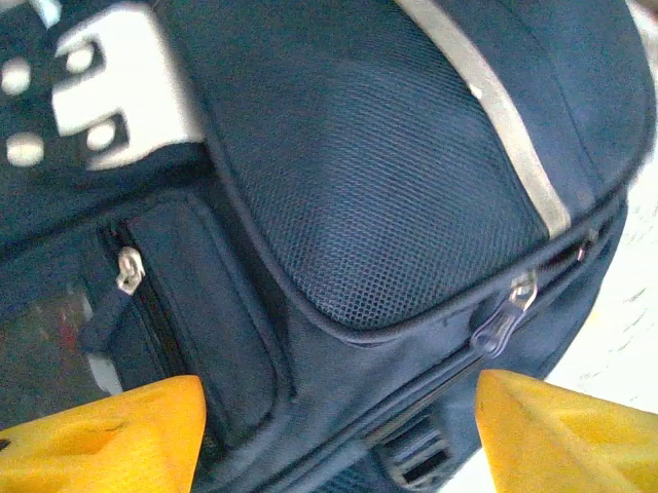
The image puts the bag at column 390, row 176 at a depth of 148 mm.
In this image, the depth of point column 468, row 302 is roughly 141 mm.
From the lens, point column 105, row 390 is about 184 mm away.
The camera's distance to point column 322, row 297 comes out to 145 mm.
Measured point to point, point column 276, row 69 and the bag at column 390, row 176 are 70 mm apart.
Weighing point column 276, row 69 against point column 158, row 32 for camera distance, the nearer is point column 276, row 69.
